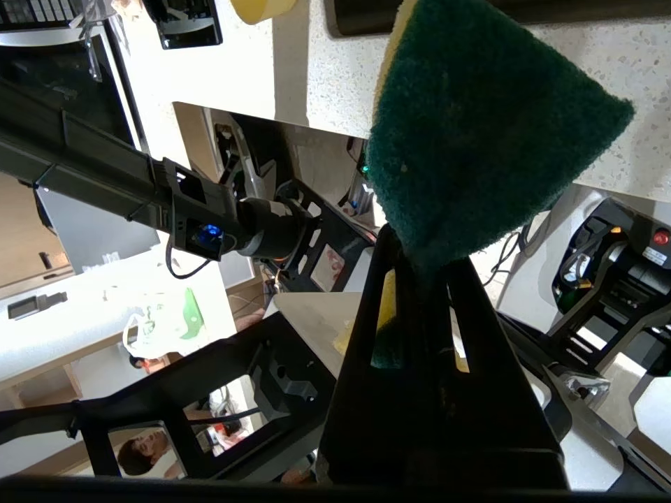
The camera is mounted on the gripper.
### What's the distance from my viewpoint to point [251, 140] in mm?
About 2366 mm.

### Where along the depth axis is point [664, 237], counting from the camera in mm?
About 805 mm.

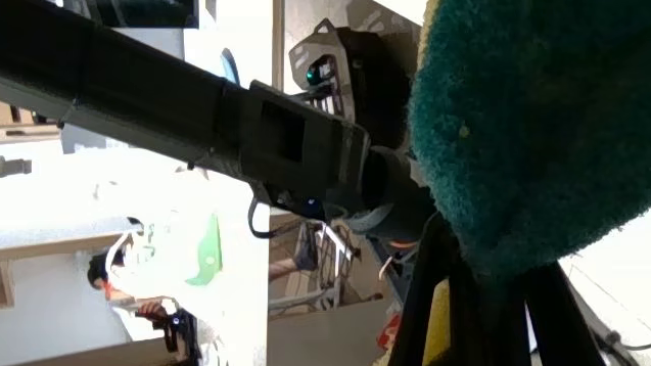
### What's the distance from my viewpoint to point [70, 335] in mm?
About 5096 mm.

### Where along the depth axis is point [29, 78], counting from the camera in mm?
About 459 mm.

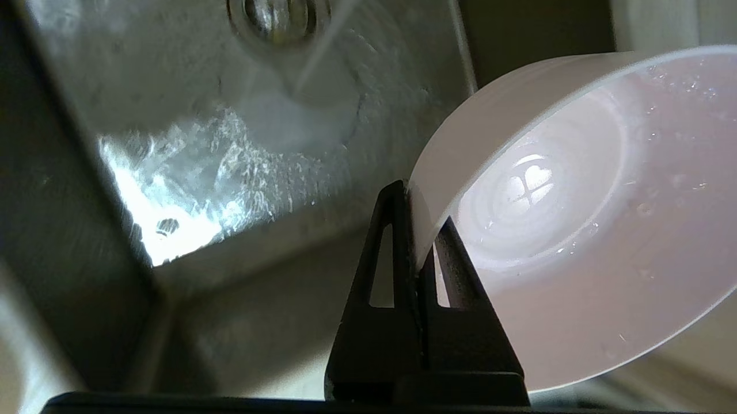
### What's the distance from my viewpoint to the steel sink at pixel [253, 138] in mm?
About 443 mm.

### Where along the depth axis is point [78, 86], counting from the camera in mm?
About 374 mm.

